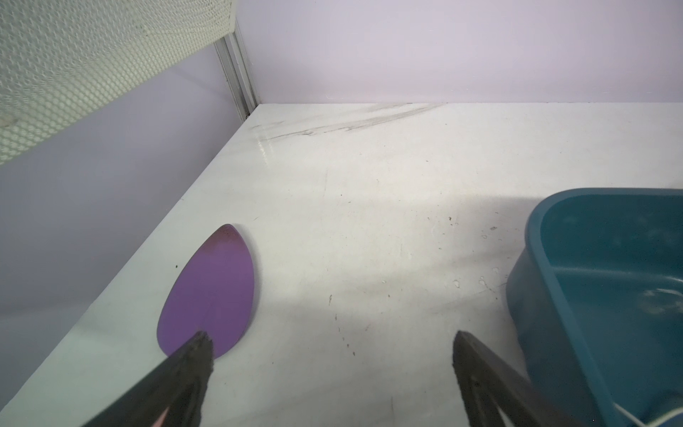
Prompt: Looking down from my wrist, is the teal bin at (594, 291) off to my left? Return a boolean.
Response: False

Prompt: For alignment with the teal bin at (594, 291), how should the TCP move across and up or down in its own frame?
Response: Move 17.5 centimeters right and 2.9 centimeters down.

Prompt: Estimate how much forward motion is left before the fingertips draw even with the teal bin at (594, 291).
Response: Around 5.7 centimeters forward.

